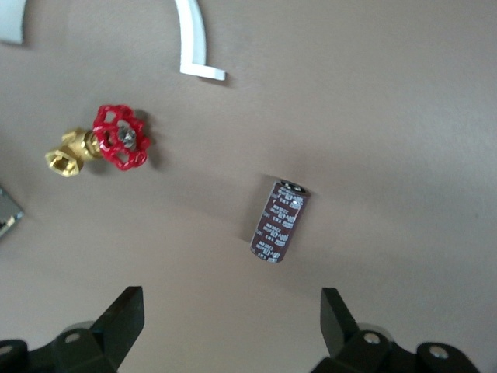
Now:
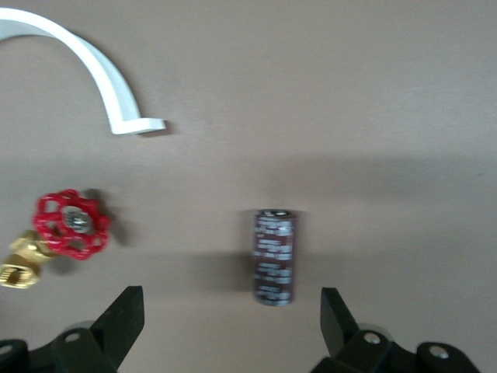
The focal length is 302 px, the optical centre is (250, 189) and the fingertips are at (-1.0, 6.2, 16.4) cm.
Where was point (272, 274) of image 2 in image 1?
[272, 235]
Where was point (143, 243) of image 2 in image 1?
[171, 172]
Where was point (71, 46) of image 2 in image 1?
out of view
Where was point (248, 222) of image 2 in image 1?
[268, 187]
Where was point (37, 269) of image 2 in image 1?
[81, 164]
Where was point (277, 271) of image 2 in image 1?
[277, 234]
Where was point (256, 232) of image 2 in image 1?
[273, 198]
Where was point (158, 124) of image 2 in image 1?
[221, 76]
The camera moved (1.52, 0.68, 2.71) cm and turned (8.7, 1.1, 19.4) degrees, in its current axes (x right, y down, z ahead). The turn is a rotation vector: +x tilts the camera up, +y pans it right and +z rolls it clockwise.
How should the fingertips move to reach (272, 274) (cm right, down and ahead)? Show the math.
Same point in image 1: (272, 235)
Lens distortion: small
Without the rotation = (272, 235) rotated by (-8.7, -1.1, -19.4) degrees = (289, 273)
Disparity in x = 289 - 272 = 17 px
Pixels from centre = 289 - 250 = 39 px
Depth = (focal length * move right - pixels from centre * move ahead) / disparity = (302 * 1.52 - 39 * 2.71) / 17 = (459.04 - 105.69) / 17 = 353.35 / 17 = 20.8 cm
Right of the camera = (x - centre x) * depth / focal length = (272 - 250) * 20.8 / 302 = 1.5 cm
Down from the camera = (y - centre y) * depth / focal length = (274 - 189) * 20.8 / 302 = 5.9 cm
Offset = (right, down, depth) - fingertips = (1.5, 5.9, 20.8) - (-1.0, 6.2, 16.4) = (2.5, -0.3, 4.4) cm
Between the fingers? no
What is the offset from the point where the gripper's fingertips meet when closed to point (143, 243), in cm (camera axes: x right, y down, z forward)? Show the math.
Same point in image 1: (171, 172)
Lens distortion: small
Without the rotation = (171, 172) rotated by (-8.7, -1.1, -19.4) degrees = (171, 246)
Disparity in x = 171 - 143 = 28 px
Pixels from centre = 171 - 250 = -79 px
Depth = (focal length * move right - pixels from centre * move ahead) / disparity = (302 * 1.52 - (-79) * 2.71) / 28 = (459.04 - (-214.09)) / 28 = 673.13 / 28 = 24.0 cm
Right of the camera = (x - centre x) * depth / focal length = (143 - 250) * 24.0 / 302 = -8.5 cm
Down from the camera = (y - centre y) * depth / focal length = (243 - 189) * 24.0 / 302 = 4.3 cm
Offset = (right, down, depth) - fingertips = (-8.5, 4.3, 24.0) - (-1.0, 6.2, 16.4) = (-7.5, -1.9, 7.6) cm
Between the fingers? no
